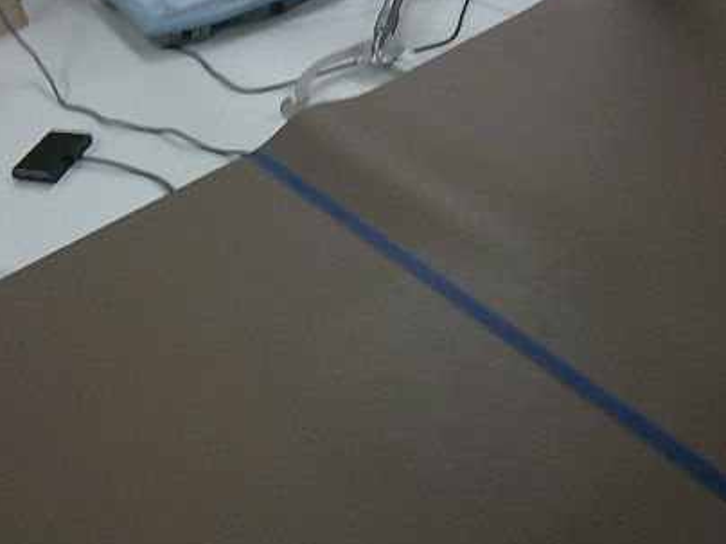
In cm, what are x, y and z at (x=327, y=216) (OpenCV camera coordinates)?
(-2.2, -3.4, 51.2)

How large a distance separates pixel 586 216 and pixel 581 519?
7.82 inches

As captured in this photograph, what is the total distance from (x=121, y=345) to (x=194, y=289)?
5.3 cm

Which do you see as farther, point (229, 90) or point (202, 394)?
point (229, 90)

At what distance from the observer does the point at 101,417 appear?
41.1cm

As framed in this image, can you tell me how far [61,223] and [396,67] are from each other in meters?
0.342

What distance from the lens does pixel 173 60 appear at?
0.860 meters

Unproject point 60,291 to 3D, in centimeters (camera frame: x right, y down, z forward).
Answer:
(-18.0, 1.2, 48.5)

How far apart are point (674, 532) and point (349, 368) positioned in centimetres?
16.0

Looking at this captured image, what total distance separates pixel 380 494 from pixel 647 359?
143 millimetres

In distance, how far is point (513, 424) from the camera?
1.256 ft

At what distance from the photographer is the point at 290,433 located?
0.391m

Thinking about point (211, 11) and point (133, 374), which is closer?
point (133, 374)

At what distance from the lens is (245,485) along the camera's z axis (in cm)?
37.2

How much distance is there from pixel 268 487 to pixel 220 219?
20.3 cm

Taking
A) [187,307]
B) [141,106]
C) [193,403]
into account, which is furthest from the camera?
[141,106]

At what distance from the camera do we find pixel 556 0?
0.697 meters

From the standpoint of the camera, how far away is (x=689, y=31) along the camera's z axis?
2.100ft

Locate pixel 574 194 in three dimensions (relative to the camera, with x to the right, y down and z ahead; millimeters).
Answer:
(125, -46, 504)

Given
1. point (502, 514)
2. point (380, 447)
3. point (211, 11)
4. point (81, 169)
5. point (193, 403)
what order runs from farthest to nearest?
1. point (211, 11)
2. point (81, 169)
3. point (193, 403)
4. point (380, 447)
5. point (502, 514)

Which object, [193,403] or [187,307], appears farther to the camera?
[187,307]

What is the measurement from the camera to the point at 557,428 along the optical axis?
1.243ft

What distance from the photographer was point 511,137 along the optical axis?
55.7 cm
